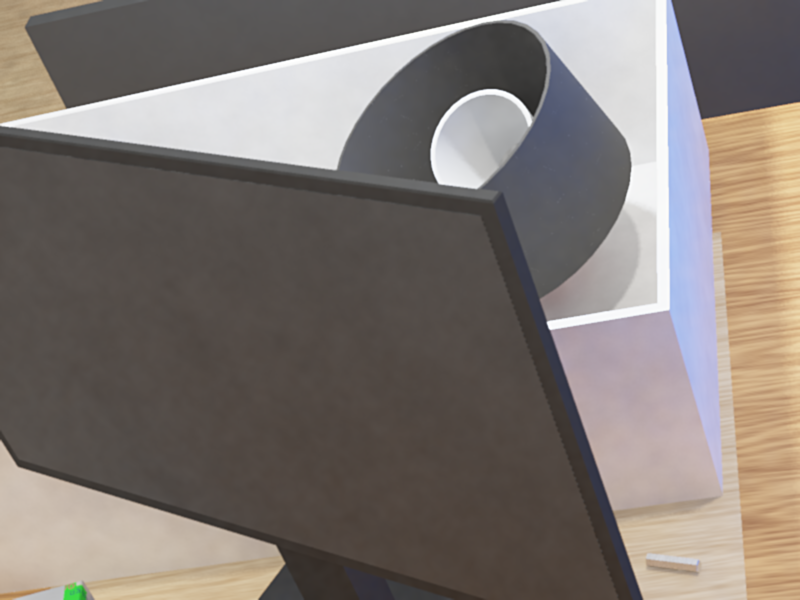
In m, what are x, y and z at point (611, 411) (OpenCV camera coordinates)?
(0.138, 0.073, 1.149)

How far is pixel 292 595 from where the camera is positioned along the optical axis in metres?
1.229

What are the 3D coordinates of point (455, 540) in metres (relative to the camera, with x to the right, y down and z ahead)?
(0.030, 0.132, 0.964)

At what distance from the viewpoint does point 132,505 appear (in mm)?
1260

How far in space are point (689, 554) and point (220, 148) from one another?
594 millimetres

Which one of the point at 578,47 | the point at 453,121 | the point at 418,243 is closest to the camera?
the point at 418,243

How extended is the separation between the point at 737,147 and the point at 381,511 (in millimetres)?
625

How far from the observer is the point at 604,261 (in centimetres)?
141.5

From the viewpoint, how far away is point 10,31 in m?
4.269

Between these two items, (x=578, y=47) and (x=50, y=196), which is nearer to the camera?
(x=50, y=196)

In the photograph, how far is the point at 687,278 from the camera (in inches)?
47.32

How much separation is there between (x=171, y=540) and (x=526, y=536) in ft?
1.417

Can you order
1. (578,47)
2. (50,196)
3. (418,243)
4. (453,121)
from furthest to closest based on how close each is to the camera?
(578,47) > (453,121) > (50,196) > (418,243)

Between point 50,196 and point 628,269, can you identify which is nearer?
point 50,196

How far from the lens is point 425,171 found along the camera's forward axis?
1432 millimetres

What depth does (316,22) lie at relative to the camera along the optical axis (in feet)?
5.358

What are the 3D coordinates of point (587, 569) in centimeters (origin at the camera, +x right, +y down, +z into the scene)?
(9.7, 13.9, 90.9)

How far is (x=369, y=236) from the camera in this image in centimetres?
81.4

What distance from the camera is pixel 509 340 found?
809 millimetres

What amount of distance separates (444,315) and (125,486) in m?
0.404

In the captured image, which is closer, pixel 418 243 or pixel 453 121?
pixel 418 243

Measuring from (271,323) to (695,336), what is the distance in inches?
15.11

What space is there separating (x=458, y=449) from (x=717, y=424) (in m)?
0.380
